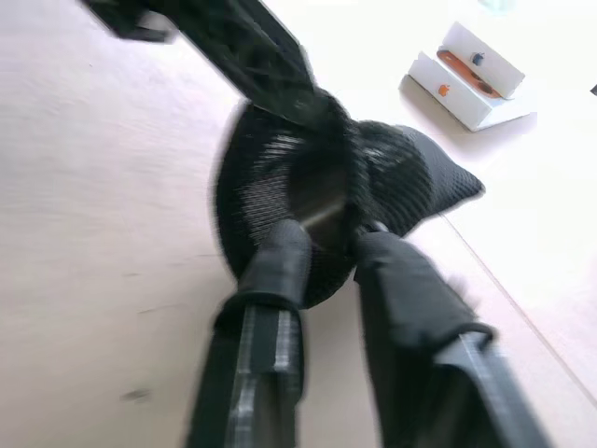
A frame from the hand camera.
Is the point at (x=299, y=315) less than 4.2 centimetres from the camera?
No
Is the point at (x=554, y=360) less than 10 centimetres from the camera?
No
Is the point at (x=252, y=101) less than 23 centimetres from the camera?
Yes
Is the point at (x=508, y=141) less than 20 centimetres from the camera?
No
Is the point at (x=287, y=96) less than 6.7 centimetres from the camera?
No
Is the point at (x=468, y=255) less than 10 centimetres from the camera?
No
